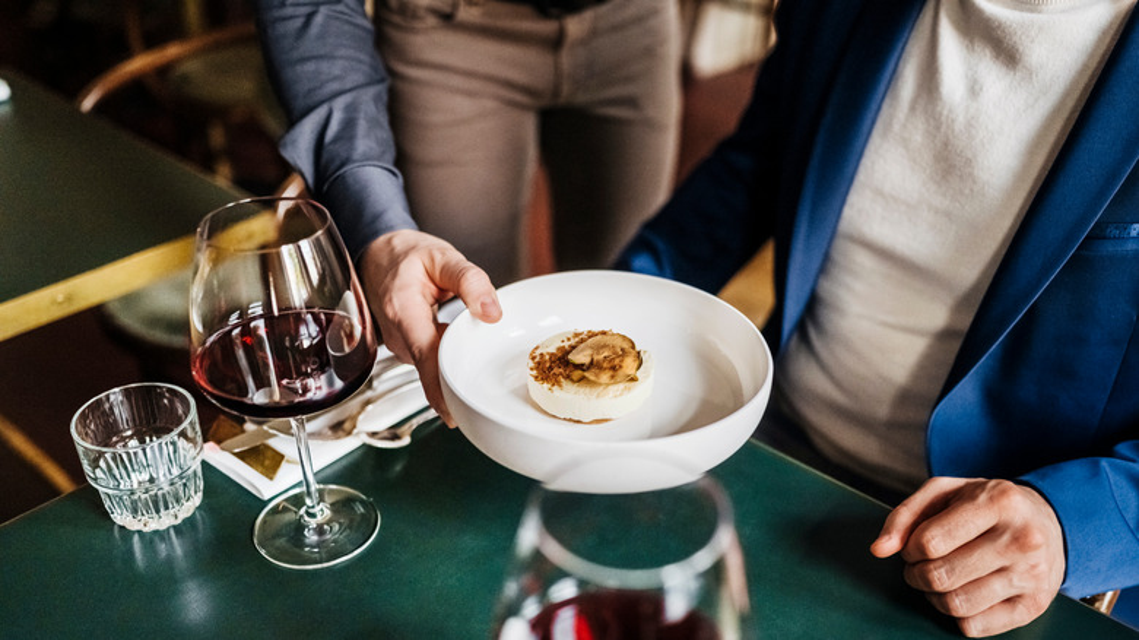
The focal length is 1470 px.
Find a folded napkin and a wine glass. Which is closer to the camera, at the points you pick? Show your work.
Folded napkin: at (281, 450), depth ~ 95.9 cm
Wine glass: at (284, 355), depth ~ 87.1 cm
Depths: 87.1 < 95.9
Closer: wine glass
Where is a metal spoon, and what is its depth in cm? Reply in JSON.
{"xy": [399, 430], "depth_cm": 97.4}
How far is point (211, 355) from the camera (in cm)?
86.3
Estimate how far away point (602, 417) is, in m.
0.92
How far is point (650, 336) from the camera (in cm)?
101.7
